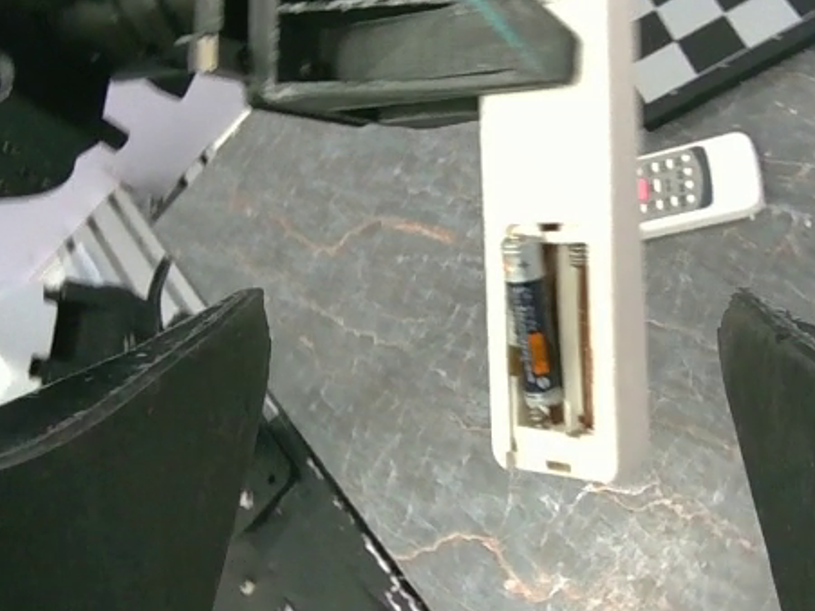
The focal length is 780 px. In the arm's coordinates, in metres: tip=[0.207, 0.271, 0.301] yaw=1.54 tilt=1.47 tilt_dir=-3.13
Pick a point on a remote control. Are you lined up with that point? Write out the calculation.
Remote control: pixel (559, 150)
Going straight down, the gripper lands at: (580, 381)
Gap right in the image ~ 0.008 m (measured in the arm's xy plane; from this camera angle, the point appears left of the landing spot)
Gap up in the image ~ 0.047 m
Image right, in the arm's axes = (cos(yaw), sin(yaw)) = (cos(1.54), sin(1.54)) = (0.031, 1.000)
Image up, in the arm's axes = (-sin(yaw), cos(yaw)) = (-1.000, 0.031)
Move = gap right * image right + gap up * image up = 0.008 * (0.031, 1.000) + 0.047 * (-1.000, 0.031) = (-0.047, 0.009) m
New position = tip + move = (0.207, 0.271) + (-0.047, 0.009) = (0.160, 0.280) m
Length of the move = sqrt((-0.047)**2 + 0.009**2) = 0.048 m
Lined up (within 0.02 m)? 0.048 >= 0.02, so no
